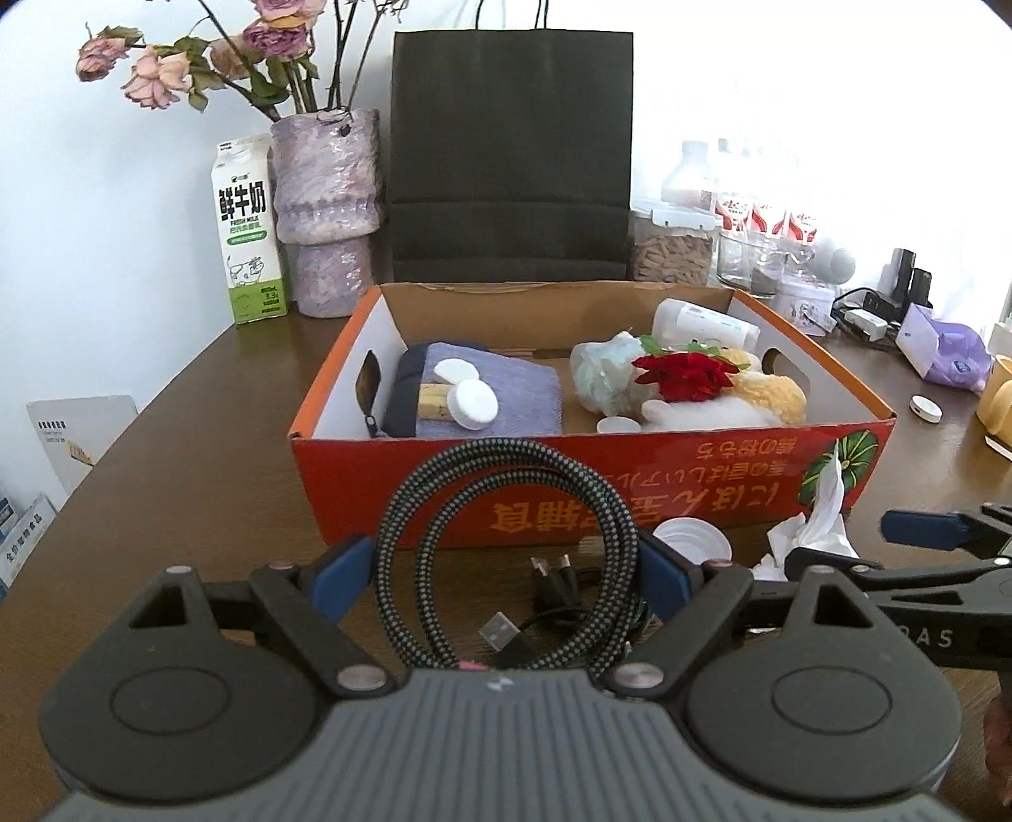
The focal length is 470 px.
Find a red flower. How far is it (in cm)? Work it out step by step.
Pixel: (684, 374)
Edges: (685, 351), (685, 402)
Size in pixels = 402 - 351 = 51 px
True size: about 3.0 cm
Depth = focal length * true size / size in pixels = 470 * 3.0 / 51 = 27.6 cm
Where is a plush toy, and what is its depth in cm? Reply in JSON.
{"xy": [759, 392], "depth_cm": 25.4}
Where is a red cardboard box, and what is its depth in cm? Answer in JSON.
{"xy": [633, 481], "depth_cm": 20.9}
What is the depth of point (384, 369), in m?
0.341
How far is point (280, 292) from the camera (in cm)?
52.1
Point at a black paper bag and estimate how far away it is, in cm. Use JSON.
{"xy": [513, 159], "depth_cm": 43.4}
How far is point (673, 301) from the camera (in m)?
0.352
